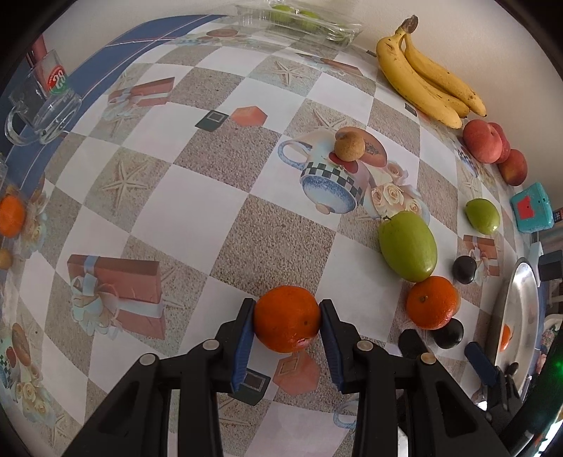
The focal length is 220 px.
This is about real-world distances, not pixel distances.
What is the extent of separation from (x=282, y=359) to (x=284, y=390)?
22 millimetres

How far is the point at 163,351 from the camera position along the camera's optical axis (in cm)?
10.9

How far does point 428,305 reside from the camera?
117 mm

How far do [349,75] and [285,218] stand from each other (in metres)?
0.219

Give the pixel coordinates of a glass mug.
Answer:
(45,105)

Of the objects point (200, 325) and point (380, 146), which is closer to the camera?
point (200, 325)

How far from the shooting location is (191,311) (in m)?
0.119

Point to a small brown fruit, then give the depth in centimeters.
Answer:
[349, 148], 14.7 centimeters

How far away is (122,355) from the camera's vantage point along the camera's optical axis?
10.2 centimetres

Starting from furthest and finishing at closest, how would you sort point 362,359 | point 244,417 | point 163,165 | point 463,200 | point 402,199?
point 463,200
point 402,199
point 163,165
point 244,417
point 362,359

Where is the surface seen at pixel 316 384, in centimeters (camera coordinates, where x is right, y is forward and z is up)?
(2.1, 12.1, -9.0)

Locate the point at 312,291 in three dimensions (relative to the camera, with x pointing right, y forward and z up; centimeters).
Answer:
(1.7, 13.5, -2.8)

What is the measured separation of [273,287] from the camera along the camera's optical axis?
0.431ft

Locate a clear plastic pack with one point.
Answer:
(302,17)

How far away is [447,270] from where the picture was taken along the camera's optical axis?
160 millimetres

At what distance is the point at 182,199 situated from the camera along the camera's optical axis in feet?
0.437

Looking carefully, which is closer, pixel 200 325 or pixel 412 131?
pixel 200 325

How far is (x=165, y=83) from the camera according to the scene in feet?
0.502

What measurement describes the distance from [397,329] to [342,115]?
0.195 m

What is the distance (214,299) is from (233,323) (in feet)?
0.118
